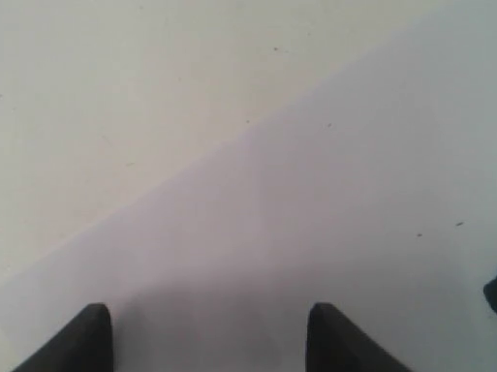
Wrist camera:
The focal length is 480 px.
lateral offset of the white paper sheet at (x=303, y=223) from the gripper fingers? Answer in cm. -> It's 2.7 cm to the right.
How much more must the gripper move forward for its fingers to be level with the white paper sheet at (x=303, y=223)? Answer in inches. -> Estimated 1.1 in.
